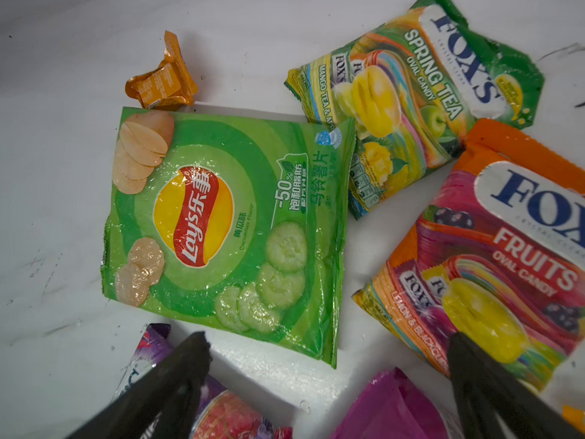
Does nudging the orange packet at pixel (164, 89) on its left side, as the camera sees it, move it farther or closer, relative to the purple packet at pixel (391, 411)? closer
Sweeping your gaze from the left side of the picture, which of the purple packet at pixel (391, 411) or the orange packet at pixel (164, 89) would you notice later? the purple packet
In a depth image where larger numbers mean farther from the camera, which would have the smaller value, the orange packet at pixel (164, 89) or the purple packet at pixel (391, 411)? the purple packet
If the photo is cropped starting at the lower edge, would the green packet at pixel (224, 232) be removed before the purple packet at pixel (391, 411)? no
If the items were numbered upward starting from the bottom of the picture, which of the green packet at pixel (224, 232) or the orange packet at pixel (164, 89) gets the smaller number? the green packet
